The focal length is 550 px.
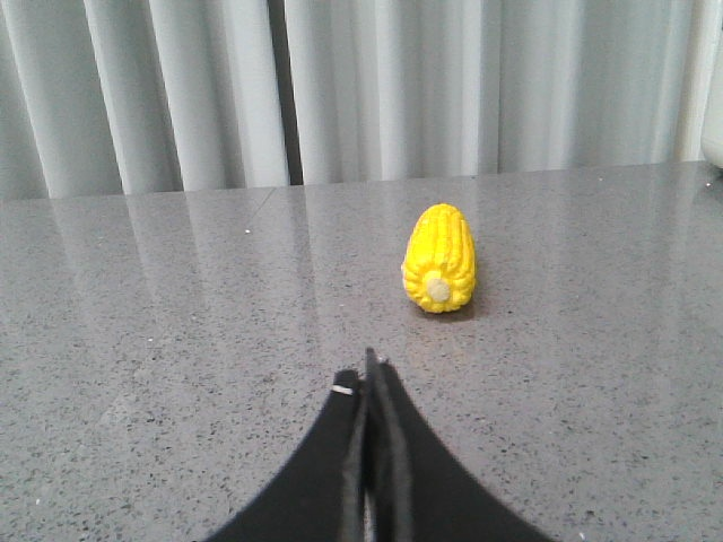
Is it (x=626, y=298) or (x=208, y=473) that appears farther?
(x=626, y=298)

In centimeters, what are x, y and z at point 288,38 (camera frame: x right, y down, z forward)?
(-9.0, -28.3, 72.4)

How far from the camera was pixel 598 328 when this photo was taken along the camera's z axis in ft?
1.147

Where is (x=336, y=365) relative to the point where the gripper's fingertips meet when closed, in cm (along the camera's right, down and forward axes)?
(-1.6, 3.2, 21.2)

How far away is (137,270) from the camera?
19.84 inches

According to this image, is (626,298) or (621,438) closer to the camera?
(621,438)

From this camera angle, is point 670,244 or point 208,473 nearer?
point 208,473

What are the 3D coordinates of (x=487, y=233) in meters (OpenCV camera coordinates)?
(0.125, -0.024, 0.537)

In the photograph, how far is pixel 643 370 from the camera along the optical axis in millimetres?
304

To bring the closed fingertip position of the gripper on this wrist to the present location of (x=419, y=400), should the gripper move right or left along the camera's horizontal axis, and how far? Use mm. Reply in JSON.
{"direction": "right", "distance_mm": 29}

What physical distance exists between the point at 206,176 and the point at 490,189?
40.0 cm

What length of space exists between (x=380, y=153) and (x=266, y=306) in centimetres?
40.8

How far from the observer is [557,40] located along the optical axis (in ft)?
2.327

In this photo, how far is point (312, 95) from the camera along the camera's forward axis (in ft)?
2.435

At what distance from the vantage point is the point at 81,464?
0.866ft

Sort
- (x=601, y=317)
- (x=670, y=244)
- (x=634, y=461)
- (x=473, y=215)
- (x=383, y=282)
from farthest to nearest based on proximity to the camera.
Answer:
(x=473, y=215) > (x=670, y=244) > (x=383, y=282) > (x=601, y=317) > (x=634, y=461)

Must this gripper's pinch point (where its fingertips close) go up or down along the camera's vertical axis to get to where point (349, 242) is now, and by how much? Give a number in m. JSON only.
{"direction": "up", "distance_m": 0.047}

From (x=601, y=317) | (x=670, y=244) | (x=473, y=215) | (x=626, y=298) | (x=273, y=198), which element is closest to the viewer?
(x=601, y=317)

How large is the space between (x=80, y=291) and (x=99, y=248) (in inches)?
4.64

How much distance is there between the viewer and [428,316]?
380 mm

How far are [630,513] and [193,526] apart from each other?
171 millimetres

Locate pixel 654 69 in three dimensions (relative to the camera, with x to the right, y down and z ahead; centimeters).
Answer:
(38.0, -24.1, 71.9)

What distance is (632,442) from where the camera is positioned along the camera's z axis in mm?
253

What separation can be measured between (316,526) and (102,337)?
1.198ft

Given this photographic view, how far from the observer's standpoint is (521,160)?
0.771 metres

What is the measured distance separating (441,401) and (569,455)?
0.067 meters

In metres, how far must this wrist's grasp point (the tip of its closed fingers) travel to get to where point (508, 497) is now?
0.141
